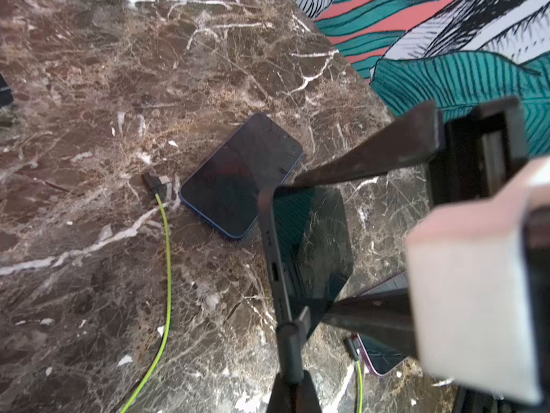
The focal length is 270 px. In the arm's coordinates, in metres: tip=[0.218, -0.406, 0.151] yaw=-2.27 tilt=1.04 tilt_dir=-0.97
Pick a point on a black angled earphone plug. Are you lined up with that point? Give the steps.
Black angled earphone plug: pixel (292, 348)
Spot straight below the gripper: (216, 389)
Offset right in the picture ≈ -0.010 m, ignoring height (the point only appears right of the landing spot because of the viewpoint)
Offset up in the picture ≈ 0.009 m
Picture right, in the arm's axes = (cos(yaw), sin(yaw)) = (cos(-2.27), sin(-2.27)) = (-0.644, -0.765)
Picture up, in the arm's axes = (-sin(yaw), cos(yaw)) = (0.765, -0.644)
Move = offset right × picture right + offset up × picture up = -0.010 × (-0.644, -0.765) + 0.009 × (0.765, -0.644) = (0.013, 0.002) m
Goal = tip + move = (0.218, -0.406) + (0.013, 0.002) = (0.231, -0.404) m
Length of the move = √(0.013² + 0.002²) = 0.013 m
Lined up (within 0.02 m)? 0.013 < 0.02, so yes
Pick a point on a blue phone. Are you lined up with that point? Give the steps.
Blue phone: pixel (243, 177)
Spot straight below the gripper: (216, 389)
Offset right in the picture ≈ 0.000 m
Offset up in the picture ≈ 0.177 m
Picture right, in the arm's axes = (cos(yaw), sin(yaw)) = (cos(-2.27), sin(-2.27)) = (-0.644, -0.765)
Picture up, in the arm's axes = (-sin(yaw), cos(yaw)) = (0.765, -0.644)
Move = offset right × picture right + offset up × picture up = 0.000 × (-0.644, -0.765) + 0.177 × (0.765, -0.644) = (0.135, -0.114) m
Goal = tip + move = (0.218, -0.406) + (0.135, -0.114) = (0.353, -0.520) m
Length of the move = √(0.135² + (-0.114)²) = 0.177 m
Lined up (within 0.02 m)? 0.177 ≥ 0.02, so no
